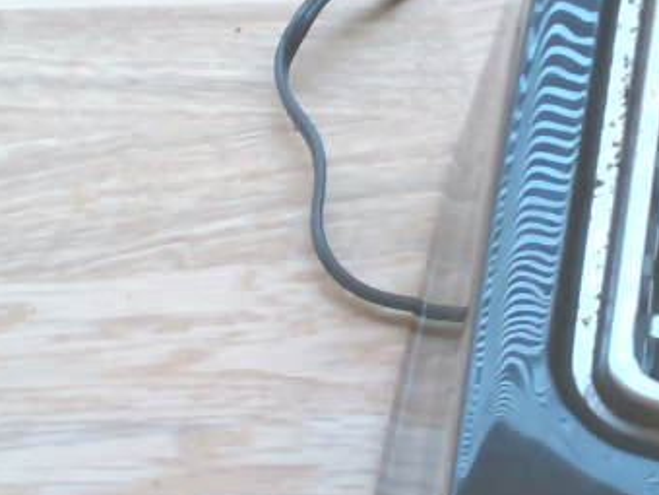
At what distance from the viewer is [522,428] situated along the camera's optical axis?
169mm

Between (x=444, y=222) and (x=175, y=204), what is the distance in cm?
7.9

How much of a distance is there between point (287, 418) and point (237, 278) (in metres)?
0.043

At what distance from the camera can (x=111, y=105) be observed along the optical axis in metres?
0.355

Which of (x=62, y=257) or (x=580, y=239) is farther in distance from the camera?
(x=62, y=257)

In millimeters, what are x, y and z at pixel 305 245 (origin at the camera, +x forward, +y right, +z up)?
(340, -7, 1)

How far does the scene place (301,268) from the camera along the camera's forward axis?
0.336 metres

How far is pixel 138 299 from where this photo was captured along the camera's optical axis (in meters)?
0.327

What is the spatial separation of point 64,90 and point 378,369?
12.8 cm

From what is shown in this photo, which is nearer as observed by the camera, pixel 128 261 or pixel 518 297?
pixel 518 297

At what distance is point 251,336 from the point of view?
1.065ft

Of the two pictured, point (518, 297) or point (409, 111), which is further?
point (409, 111)

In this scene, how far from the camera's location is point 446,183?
13.92 inches

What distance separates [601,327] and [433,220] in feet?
0.559

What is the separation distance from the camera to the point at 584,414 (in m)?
0.171

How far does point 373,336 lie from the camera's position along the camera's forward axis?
32.8cm

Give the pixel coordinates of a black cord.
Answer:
(320, 160)

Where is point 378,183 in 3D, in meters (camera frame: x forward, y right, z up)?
(0.351, 0.015, 0.019)
